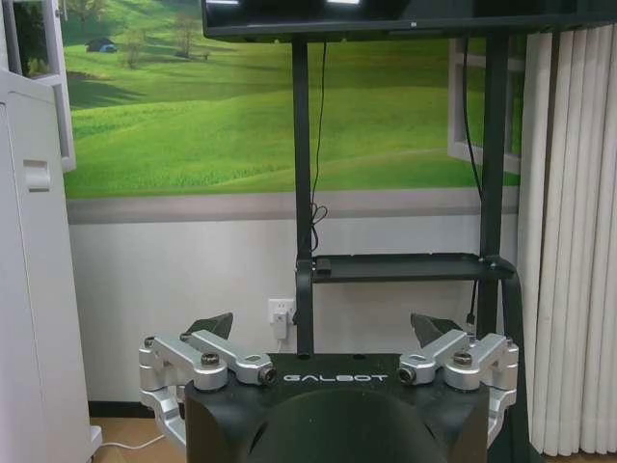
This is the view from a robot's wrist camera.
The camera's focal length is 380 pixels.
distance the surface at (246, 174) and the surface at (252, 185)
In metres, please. roughly 0.040 metres
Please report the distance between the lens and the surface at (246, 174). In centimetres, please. roughly 117.3 centimetres
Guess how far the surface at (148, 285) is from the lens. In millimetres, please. roughly 1252 millimetres
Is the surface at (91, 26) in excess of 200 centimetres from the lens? no
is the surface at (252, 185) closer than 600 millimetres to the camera no
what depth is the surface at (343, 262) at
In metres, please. roughly 1.033 metres
